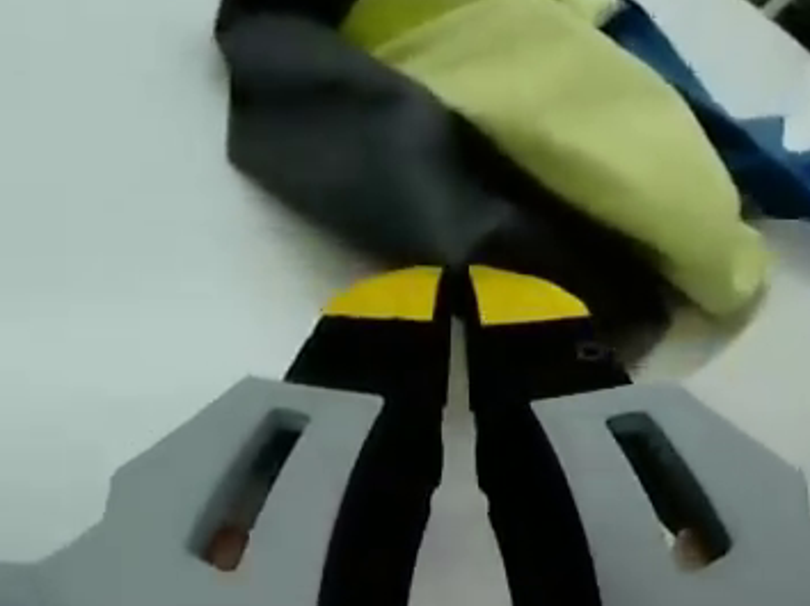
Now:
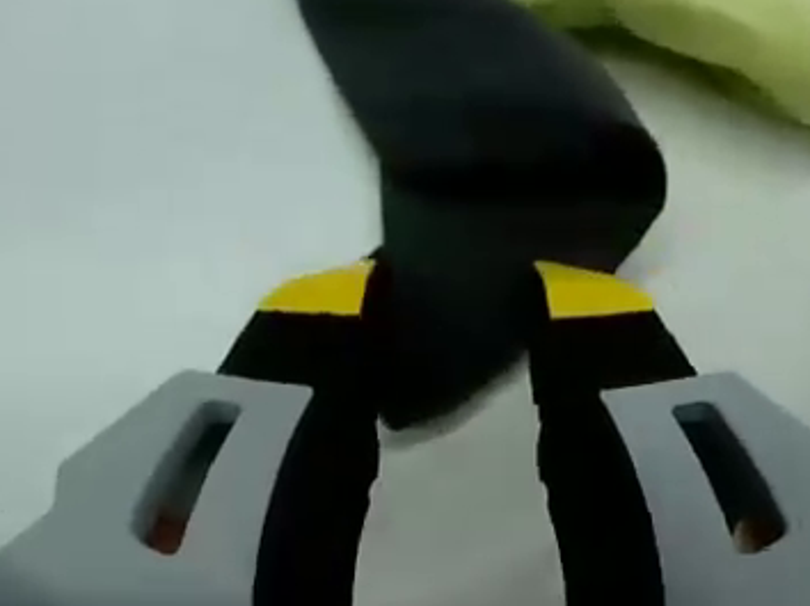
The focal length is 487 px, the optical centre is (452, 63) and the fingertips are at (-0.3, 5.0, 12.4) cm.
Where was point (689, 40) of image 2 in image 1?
[598, 200]
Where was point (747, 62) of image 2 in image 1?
[650, 233]
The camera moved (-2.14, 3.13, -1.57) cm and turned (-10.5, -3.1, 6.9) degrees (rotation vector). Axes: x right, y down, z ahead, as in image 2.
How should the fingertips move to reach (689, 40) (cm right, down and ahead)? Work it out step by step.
In image 1: (598, 200)
Lens distortion: too large to triangulate
Depth ≈ 18.8 cm
Right of the camera ≈ 10.0 cm
Down from the camera ≈ -1.0 cm
From the fingertips = (right, down, depth) - fingertips = (10.0, -1.0, 18.8) - (-0.3, 5.0, 12.4) = (10.3, -6.0, 6.4) cm
Is that point where the fingertips would close? no
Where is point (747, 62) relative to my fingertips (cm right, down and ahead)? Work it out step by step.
In image 1: (650, 233)
Lens distortion: too large to triangulate
Depth ≈ 17.9 cm
Right of the camera ≈ 12.4 cm
Down from the camera ≈ 0.0 cm
From the fingertips = (right, down, depth) - fingertips = (12.4, 0.0, 17.9) - (-0.3, 5.0, 12.4) = (12.7, -5.0, 5.5) cm
Is that point where the fingertips would close? no
